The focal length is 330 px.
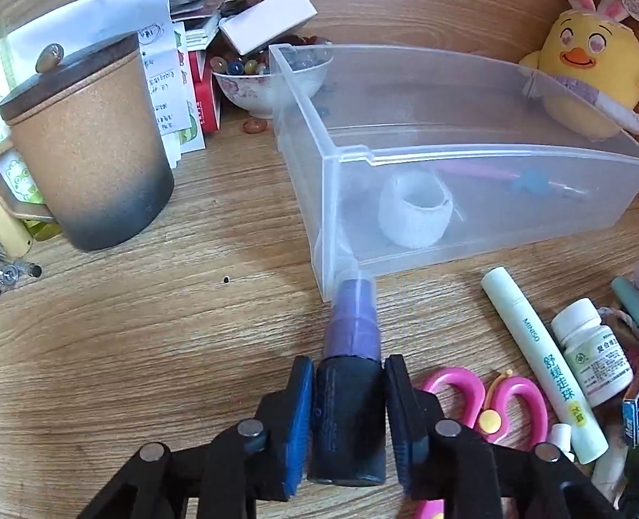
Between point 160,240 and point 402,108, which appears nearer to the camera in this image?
point 160,240

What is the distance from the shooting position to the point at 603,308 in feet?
0.434

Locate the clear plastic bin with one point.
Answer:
(458, 161)

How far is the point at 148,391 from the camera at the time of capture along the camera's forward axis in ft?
0.410

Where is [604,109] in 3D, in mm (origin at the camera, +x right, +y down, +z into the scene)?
(293, -170, 224)

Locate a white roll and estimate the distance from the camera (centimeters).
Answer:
(415,210), 12.6 centimeters

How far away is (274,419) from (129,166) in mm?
152

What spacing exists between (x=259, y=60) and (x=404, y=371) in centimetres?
25.3

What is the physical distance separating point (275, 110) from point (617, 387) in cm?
26.2

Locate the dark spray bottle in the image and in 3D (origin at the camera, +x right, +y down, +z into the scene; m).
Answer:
(348, 409), at (0.008, 0.046, 0.095)

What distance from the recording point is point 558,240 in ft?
0.599

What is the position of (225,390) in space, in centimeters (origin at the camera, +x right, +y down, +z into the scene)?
(-4.0, 5.4, 12.7)

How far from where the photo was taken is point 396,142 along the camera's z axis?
24.5 centimetres

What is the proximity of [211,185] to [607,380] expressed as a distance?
9.96 inches

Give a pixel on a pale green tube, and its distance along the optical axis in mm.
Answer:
[539,360], 118 mm

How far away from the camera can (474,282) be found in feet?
0.531

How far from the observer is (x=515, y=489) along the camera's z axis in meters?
0.054

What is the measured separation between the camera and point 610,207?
16.9cm

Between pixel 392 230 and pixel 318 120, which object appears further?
pixel 392 230

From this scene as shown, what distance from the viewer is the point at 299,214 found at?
0.194 metres

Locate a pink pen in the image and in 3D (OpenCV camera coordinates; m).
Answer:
(507, 178), at (0.079, -0.036, 0.122)

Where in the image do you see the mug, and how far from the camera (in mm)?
(87, 151), 130 mm

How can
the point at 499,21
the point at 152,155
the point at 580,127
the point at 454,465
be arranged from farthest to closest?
1. the point at 499,21
2. the point at 580,127
3. the point at 152,155
4. the point at 454,465
